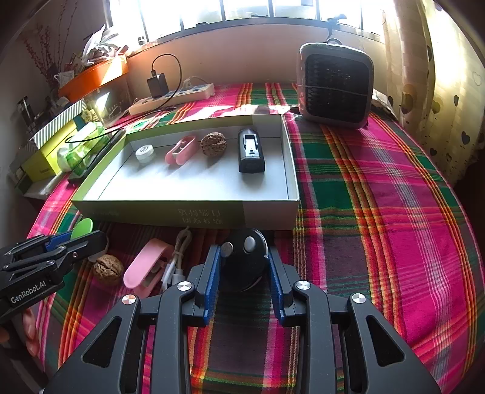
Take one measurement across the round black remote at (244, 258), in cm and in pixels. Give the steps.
Real size ≈ 4.0 cm
Edges: (243, 291), (246, 228)
Size in pixels = √((246 − 243)² + (291 − 228)²) = 63 px
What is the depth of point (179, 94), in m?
0.400
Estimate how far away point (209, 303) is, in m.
0.073
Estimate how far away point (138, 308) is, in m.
0.063
